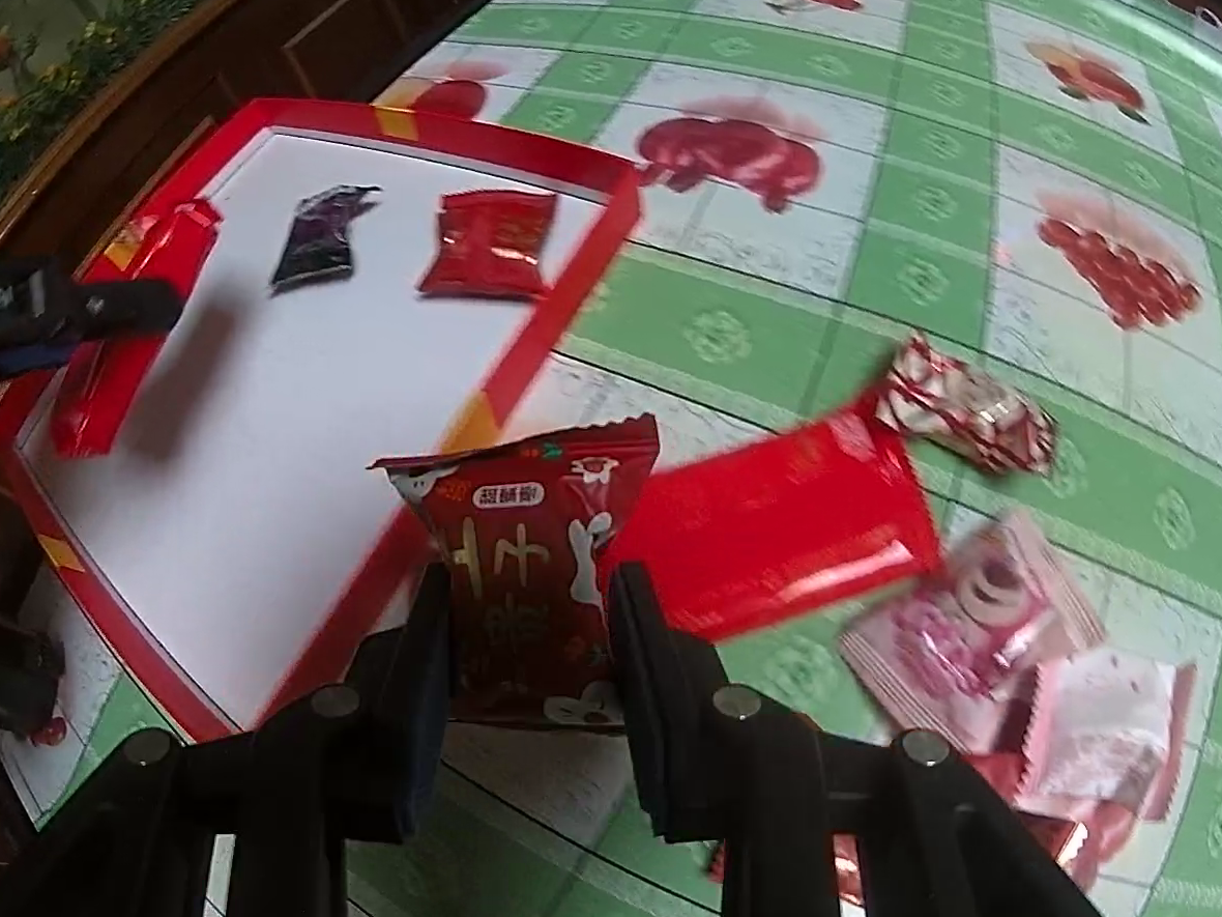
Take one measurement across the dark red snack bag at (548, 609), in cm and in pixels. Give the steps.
Real span: about 4.9 cm
Edges: (519, 440), (568, 726)
Span in pixels = sqrt((568 - 519)^2 + (726 - 440)^2) = 290 px
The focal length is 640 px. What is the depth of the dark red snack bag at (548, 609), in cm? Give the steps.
Depth = focal length * real span / span in pixels = 640 * 4.9 / 290 = 10.8 cm
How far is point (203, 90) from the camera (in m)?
0.823
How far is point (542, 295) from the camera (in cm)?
21.1
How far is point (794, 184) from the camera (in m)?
0.245
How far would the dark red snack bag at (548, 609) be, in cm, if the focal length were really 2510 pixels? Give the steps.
Depth = focal length * real span / span in pixels = 2510 * 4.9 / 290 = 42.4 cm
